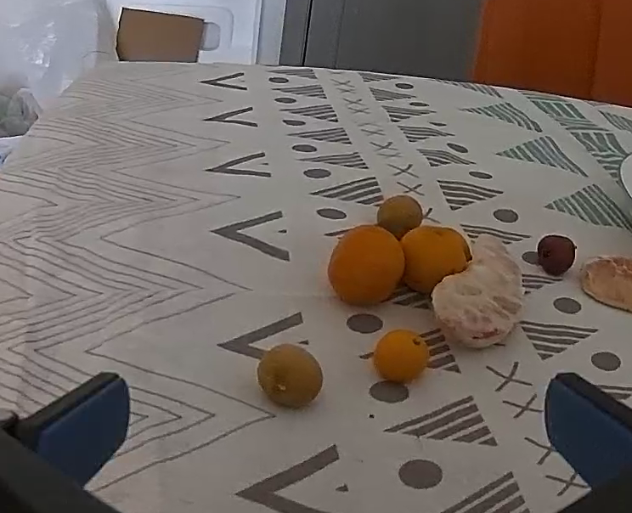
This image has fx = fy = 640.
From the viewpoint of this photo, the small red fruit at (555, 254) is 37 centimeters away.
Along the camera's viewing axis, the small tangerine at (400, 356) is 28 centimeters out.
The image puts the orange chair at (598, 36) at a depth of 89 centimeters.
